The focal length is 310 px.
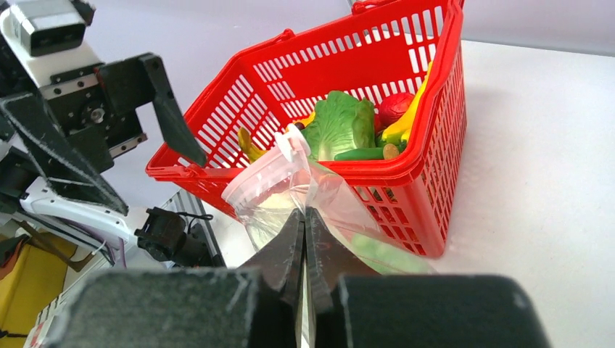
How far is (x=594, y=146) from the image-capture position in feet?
1.33

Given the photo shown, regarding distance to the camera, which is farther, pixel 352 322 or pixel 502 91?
pixel 502 91

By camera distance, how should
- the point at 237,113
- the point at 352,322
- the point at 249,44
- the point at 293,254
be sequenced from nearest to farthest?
the point at 352,322, the point at 293,254, the point at 237,113, the point at 249,44

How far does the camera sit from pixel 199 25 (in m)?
0.76

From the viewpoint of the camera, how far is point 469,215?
1.421 feet

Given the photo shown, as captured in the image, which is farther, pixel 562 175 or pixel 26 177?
pixel 26 177

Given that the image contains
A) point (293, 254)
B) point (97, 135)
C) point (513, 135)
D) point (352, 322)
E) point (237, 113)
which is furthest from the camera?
point (237, 113)

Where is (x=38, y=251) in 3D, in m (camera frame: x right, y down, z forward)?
(-2.413, 0.665, 2.771)

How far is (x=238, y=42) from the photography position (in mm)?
815

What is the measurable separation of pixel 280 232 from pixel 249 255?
0.53 m

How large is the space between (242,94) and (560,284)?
58.5 centimetres

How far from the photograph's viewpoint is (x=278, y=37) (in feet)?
1.90

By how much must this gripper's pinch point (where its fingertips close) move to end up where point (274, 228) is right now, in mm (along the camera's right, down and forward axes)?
(-16, 9, 17)

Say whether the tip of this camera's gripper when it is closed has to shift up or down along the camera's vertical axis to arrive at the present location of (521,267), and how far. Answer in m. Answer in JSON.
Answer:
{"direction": "down", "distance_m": 0.089}

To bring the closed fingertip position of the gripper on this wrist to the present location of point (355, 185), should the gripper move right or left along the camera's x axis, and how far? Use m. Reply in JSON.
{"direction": "right", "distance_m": 0.044}

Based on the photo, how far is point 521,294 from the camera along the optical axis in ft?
0.11

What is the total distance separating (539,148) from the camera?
0.44 metres

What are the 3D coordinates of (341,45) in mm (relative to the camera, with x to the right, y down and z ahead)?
(57, -221, 525)

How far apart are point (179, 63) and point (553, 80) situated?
786 mm

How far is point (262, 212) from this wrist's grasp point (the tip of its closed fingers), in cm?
3.1

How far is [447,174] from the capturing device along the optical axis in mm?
394

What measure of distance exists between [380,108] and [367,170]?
305mm

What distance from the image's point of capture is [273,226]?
0.17 m

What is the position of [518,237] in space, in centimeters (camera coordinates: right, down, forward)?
(26.1, 7.5, 38.5)

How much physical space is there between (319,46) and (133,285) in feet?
1.86

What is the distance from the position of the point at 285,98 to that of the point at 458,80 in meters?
0.37
